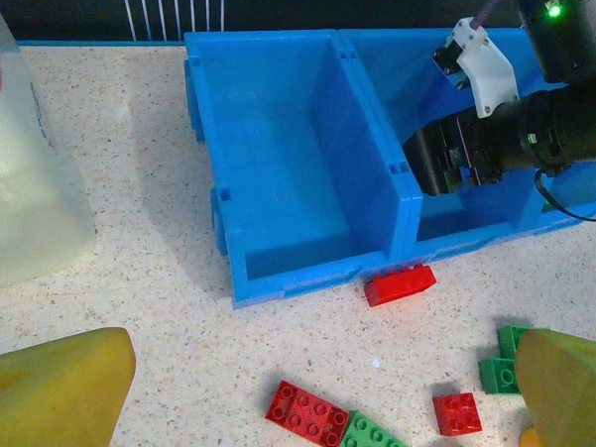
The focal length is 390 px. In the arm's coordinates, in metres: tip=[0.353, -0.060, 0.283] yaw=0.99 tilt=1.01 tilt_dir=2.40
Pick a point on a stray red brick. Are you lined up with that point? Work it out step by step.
Stray red brick: at (400, 283)
Where the gripper would land if lowered vertically: (245, 404)
Gap right in the image ≈ 0.136 m
Gap up in the image ≈ 0.106 m
Image right, in the arm's axes = (cos(yaw), sin(yaw)) = (cos(0.99), sin(0.99)) = (0.549, 0.836)
Image up, in the arm's axes = (-sin(yaw), cos(yaw)) = (-0.836, 0.549)
Move = gap right · image right + gap up · image up = 0.136 · (0.549, 0.836) + 0.106 · (-0.836, 0.549) = (-0.014, 0.172) m
New position = tip + move = (0.353, -0.060) + (-0.014, 0.172) = (0.339, 0.112) m
Distance to move = √((-0.014)² + 0.172²) = 0.173 m
Lined up (within 0.02 m)? 0.173 ≥ 0.02, so no
